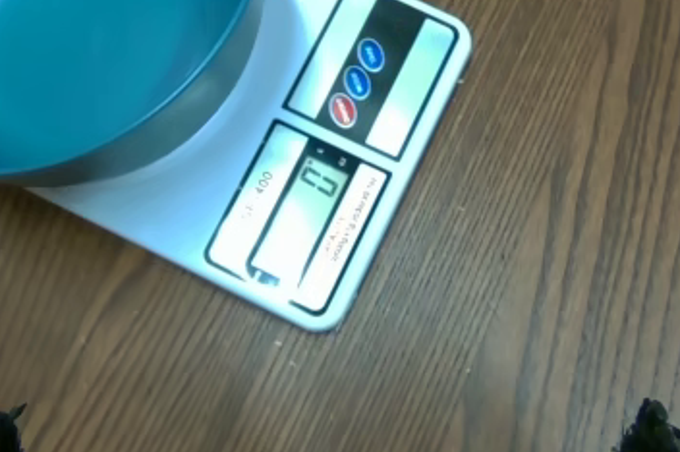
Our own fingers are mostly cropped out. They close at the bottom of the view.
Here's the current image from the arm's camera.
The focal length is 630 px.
| the display @ x=300, y=209 forward offset from the jaw tips along the approach axis (centimeters) | 17 |
| the display @ x=300, y=209 side relative to gripper (left/right) | left |
